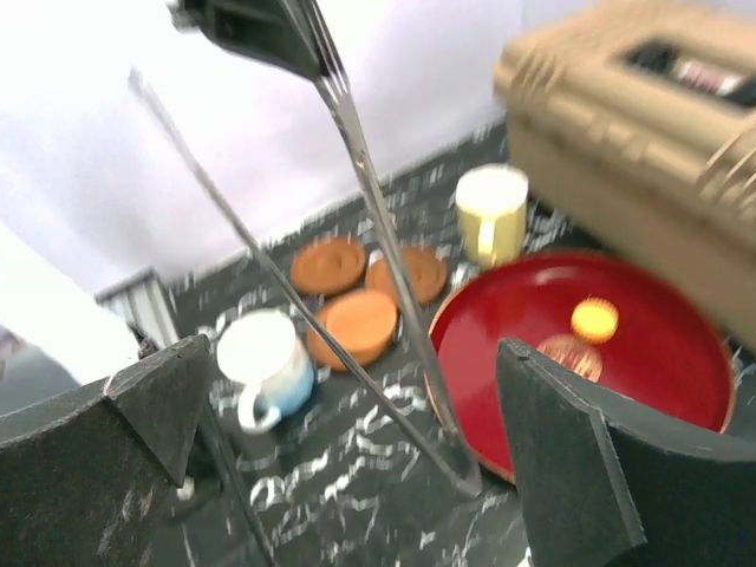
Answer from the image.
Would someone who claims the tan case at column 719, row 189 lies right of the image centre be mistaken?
No.
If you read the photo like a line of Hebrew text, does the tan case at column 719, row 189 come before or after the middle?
Before.
